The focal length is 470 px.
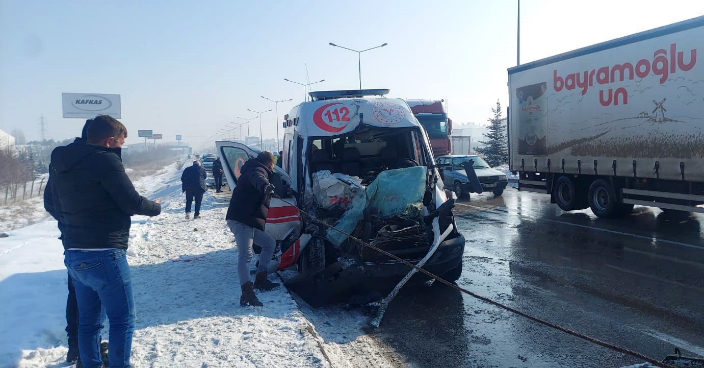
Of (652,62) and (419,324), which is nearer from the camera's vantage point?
(419,324)

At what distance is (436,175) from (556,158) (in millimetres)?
6863

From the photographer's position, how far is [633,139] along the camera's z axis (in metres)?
10.3

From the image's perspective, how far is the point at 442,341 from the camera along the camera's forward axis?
15.8 ft

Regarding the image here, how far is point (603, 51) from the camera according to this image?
10867mm

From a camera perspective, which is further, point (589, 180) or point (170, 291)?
point (589, 180)

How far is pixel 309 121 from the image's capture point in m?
7.34

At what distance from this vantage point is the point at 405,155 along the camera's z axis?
833 centimetres

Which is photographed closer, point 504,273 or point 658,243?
point 504,273

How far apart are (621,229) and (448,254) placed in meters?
6.44

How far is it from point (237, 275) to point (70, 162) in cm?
409

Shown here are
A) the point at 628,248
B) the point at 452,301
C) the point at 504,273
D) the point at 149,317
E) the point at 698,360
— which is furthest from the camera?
the point at 628,248

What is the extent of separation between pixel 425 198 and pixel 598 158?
6.79 metres

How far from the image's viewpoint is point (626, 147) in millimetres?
10547

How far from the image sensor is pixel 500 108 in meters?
32.2

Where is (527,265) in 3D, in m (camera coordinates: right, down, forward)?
(2.87, 1.33, 7.67)

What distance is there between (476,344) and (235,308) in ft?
8.82

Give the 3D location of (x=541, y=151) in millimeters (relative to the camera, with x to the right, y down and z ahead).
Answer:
(5312, -900, 13125)

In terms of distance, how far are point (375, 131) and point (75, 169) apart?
5162 mm

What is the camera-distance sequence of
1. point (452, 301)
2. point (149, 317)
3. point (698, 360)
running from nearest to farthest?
point (698, 360), point (149, 317), point (452, 301)

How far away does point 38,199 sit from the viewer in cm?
3600

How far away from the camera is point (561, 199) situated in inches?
514

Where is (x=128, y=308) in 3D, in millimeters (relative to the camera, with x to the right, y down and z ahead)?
(-1619, 896, 3391)
